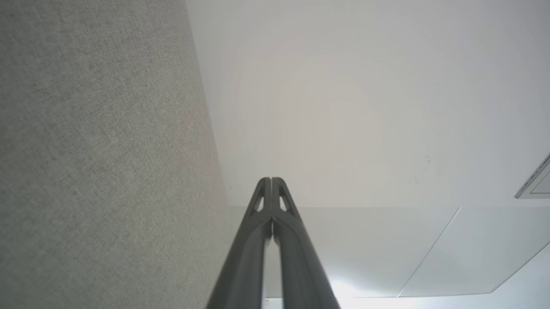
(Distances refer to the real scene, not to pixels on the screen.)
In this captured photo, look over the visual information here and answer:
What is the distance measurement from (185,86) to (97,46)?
142mm

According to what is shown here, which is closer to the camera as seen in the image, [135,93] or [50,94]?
[50,94]

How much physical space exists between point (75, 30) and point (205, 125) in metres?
0.24

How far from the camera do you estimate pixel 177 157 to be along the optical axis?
258 millimetres

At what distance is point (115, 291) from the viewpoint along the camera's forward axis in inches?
6.32

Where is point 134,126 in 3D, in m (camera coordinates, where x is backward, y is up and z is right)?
(-0.184, 0.032, -0.130)

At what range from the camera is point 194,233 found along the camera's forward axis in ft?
0.98

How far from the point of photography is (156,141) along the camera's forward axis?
216mm

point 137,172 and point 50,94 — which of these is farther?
point 137,172

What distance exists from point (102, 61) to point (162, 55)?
0.09 metres

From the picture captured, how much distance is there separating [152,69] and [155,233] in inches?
6.70

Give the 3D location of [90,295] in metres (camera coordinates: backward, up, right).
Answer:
(-0.139, -0.095, -0.134)

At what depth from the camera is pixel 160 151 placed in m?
0.22

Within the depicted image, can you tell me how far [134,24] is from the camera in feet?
0.61

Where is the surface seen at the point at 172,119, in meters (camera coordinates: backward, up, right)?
(-0.248, 0.052, -0.126)

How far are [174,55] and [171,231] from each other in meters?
0.22

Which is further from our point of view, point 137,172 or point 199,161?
point 199,161

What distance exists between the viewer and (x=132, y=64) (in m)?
0.18

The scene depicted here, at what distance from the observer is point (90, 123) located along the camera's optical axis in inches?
5.58

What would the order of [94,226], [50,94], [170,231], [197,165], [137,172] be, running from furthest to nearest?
[197,165], [170,231], [137,172], [94,226], [50,94]

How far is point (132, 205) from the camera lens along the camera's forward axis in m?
0.18

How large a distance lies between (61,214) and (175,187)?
0.424 ft

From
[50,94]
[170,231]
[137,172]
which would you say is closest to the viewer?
[50,94]
